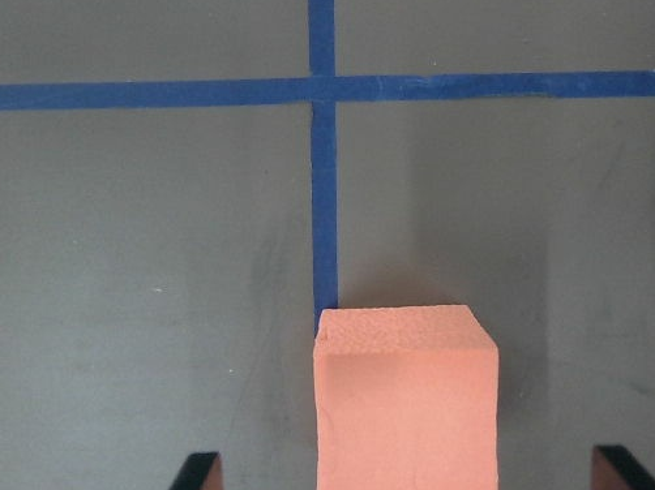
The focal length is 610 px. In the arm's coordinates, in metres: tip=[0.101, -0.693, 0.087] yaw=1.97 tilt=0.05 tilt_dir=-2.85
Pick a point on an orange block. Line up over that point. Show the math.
Orange block: pixel (405, 375)
Going straight down, the gripper lands at: (395, 419)
Offset right in the picture ≈ 0.004 m
Offset up in the picture ≈ 0.014 m
Picture right, in the arm's axes = (cos(yaw), sin(yaw)) = (cos(1.97), sin(1.97)) = (-0.389, 0.921)
Picture up, in the arm's axes = (-sin(yaw), cos(yaw)) = (-0.921, -0.389)
Move = offset right × picture right + offset up × picture up = 0.004 × (-0.389, 0.921) + 0.014 × (-0.921, -0.389) = (-0.014, -0.002) m
Target = tip + move = (0.101, -0.693) + (-0.014, -0.002) = (0.087, -0.695) m
Length of the move = √((-0.014)² + (-0.002)²) = 0.014 m
Already lined up (within 0.02 m)? 0.014 < 0.02, so yes
